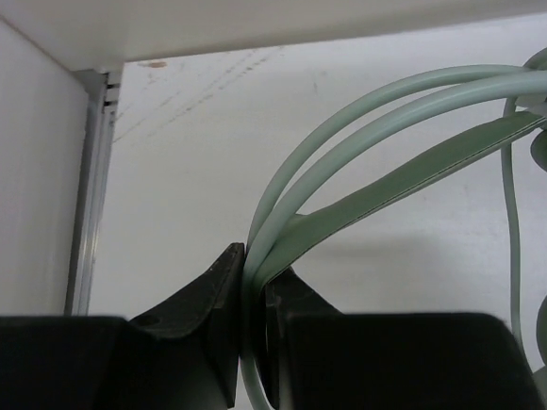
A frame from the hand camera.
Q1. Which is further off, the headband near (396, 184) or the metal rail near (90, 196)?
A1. the metal rail

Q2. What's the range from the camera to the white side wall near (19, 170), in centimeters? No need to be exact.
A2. ~51 cm

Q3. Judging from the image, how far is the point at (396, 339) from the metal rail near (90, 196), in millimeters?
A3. ~605 mm

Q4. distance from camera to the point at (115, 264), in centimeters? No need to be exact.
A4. ~49 cm

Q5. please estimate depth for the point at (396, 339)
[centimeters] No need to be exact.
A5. ~3 cm

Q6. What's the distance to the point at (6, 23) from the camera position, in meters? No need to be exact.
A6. ~0.50 m

